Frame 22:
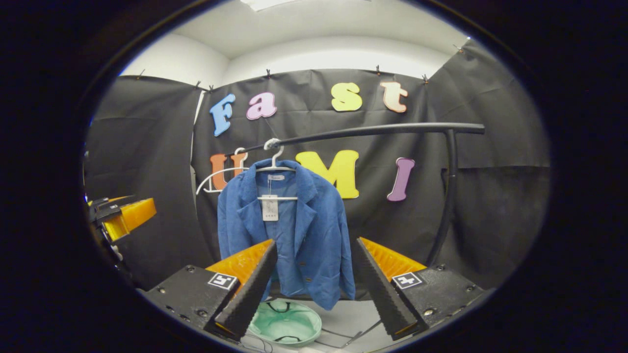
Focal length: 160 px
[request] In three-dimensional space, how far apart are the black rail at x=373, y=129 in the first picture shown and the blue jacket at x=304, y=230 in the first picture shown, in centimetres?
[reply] 34.0 centimetres
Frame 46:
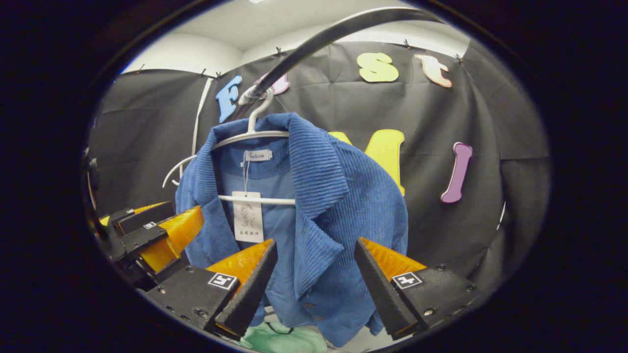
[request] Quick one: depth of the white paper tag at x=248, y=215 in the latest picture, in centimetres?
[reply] 22.8 centimetres
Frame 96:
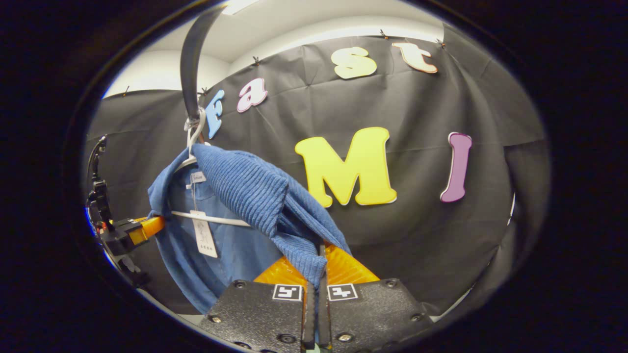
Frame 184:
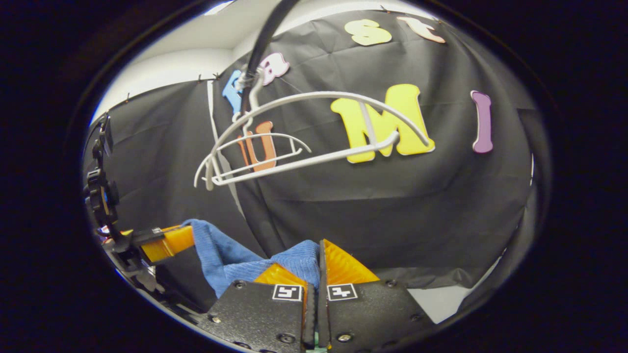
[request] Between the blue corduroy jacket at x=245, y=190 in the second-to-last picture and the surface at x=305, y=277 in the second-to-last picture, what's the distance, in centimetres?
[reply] 8.0 centimetres
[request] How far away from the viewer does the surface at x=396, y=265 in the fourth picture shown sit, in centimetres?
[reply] 75.7 centimetres
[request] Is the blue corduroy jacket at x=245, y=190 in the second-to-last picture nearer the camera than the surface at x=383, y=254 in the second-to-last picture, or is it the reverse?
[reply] the blue corduroy jacket at x=245, y=190 in the second-to-last picture
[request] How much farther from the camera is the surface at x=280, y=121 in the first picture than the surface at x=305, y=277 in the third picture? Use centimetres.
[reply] 84.3 centimetres
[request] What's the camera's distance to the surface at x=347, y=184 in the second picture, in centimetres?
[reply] 16.8 centimetres
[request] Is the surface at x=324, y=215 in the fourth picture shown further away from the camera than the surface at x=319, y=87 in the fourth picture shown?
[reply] yes
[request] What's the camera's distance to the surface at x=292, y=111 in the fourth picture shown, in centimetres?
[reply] 67.8 centimetres
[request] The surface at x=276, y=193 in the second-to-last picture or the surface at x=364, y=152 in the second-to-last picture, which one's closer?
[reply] the surface at x=276, y=193 in the second-to-last picture
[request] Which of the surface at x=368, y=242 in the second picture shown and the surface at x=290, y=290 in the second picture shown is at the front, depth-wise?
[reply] the surface at x=368, y=242 in the second picture shown
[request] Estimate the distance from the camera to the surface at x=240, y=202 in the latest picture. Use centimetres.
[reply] 106.8 centimetres
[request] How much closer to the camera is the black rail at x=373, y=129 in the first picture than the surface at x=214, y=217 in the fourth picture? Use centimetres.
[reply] 59.1 centimetres
